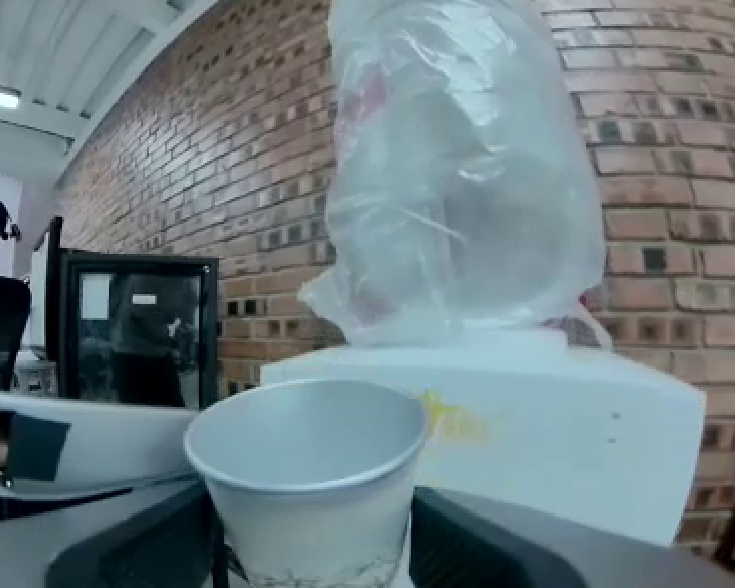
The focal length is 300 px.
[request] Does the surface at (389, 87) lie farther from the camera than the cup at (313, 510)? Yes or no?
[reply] Yes.
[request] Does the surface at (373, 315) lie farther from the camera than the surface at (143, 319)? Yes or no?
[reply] No.
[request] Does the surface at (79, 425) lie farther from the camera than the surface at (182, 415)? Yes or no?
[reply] No.
